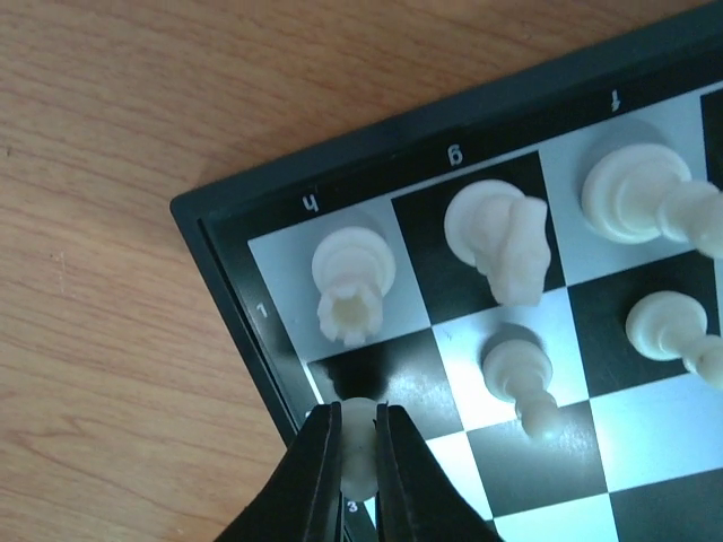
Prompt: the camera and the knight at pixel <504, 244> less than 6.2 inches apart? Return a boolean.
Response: True

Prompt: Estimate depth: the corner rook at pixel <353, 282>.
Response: 2.8 inches

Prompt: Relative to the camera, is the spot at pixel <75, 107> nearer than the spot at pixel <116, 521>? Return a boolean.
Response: True

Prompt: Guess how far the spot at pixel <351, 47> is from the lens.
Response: 3.9 inches

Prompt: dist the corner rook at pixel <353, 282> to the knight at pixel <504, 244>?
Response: 1.0 inches

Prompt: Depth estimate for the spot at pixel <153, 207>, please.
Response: 4.4 inches

